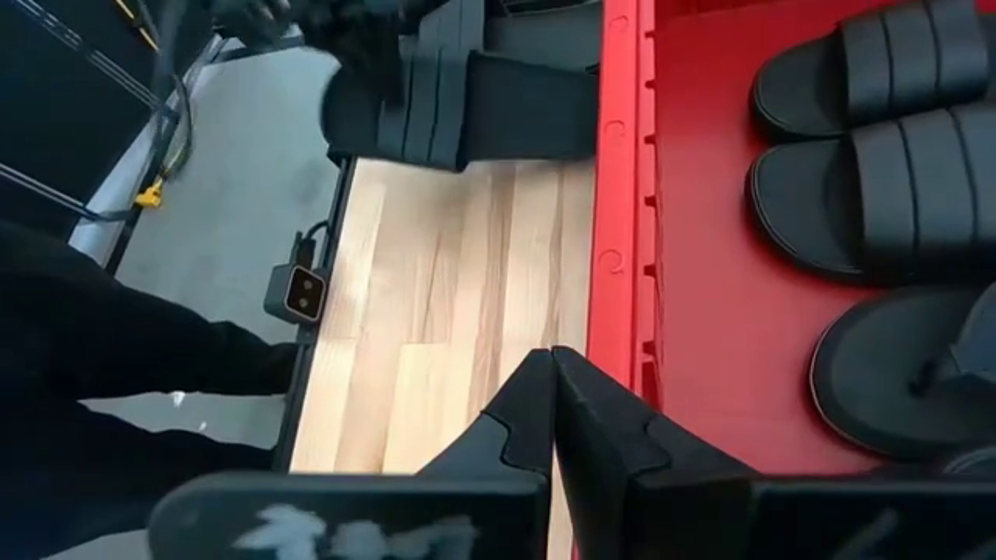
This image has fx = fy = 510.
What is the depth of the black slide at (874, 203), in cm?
34.7
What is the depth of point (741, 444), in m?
0.339
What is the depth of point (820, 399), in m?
0.320
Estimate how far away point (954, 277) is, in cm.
31.5
